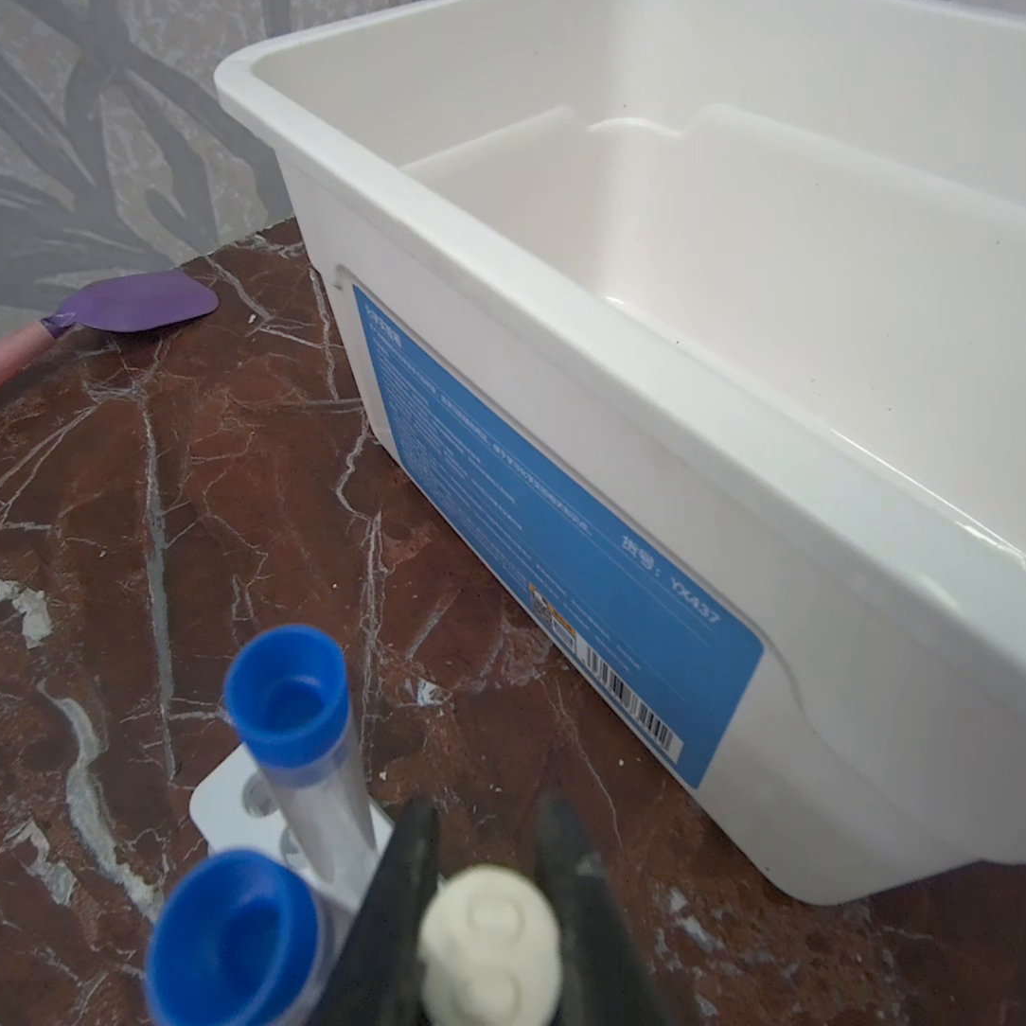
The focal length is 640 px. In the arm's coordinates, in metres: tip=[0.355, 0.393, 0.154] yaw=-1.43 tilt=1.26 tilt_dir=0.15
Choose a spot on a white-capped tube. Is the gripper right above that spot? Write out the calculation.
White-capped tube: pixel (490, 933)
Where the gripper would land: (495, 997)
Offset right in the image ~ 0.004 m
Offset up in the image ~ -0.017 m (as if seen from straight overhead; perspective puts the point's pixel above the landing spot)
Image right, in the arm's axes = (cos(yaw), sin(yaw)) = (cos(-1.43), sin(-1.43)) = (0.140, -0.990)
Image up, in the arm's axes = (-sin(yaw), cos(yaw)) = (0.990, 0.140)
Move = offset right * image right + offset up * image up = 0.004 * (0.140, -0.990) + (-0.017) * (0.990, 0.140) = (-0.016, -0.006) m
Target = tip + move = (0.355, 0.393) + (-0.016, -0.006) = (0.339, 0.387) m
Length of the move = sqrt((-0.016)**2 + (-0.006)**2) = 0.017 m
Lined up (within 0.02 m)? 0.017 < 0.02, so yes
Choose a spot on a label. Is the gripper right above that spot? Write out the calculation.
Label: pixel (557, 559)
Where the gripper would land: (495, 997)
Offset right in the image ~ 0.024 m
Offset up in the image ~ 0.094 m
Image right, in the arm's axes = (cos(yaw), sin(yaw)) = (cos(-1.43), sin(-1.43)) = (0.140, -0.990)
Image up, in the arm's axes = (-sin(yaw), cos(yaw)) = (0.990, 0.140)
Move = offset right * image right + offset up * image up = 0.024 * (0.140, -0.990) + 0.094 * (0.990, 0.140) = (0.096, -0.011) m
Target = tip + move = (0.355, 0.393) + (0.096, -0.011) = (0.451, 0.382) m
Length of the move = sqrt(0.096**2 + (-0.011)**2) = 0.097 m
Lined up (within 0.02 m)? 0.097 >= 0.02, so no
